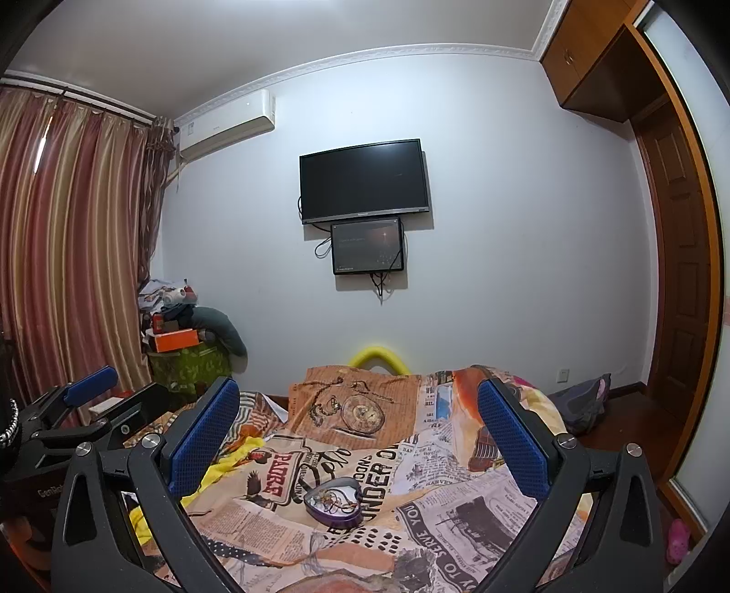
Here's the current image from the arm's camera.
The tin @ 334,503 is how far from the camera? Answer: 37.7 cm
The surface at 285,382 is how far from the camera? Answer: 180.6 cm
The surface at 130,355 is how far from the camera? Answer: 138.7 cm
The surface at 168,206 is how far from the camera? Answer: 191.0 cm
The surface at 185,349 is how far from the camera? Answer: 144.5 cm
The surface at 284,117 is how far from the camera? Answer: 161.0 cm
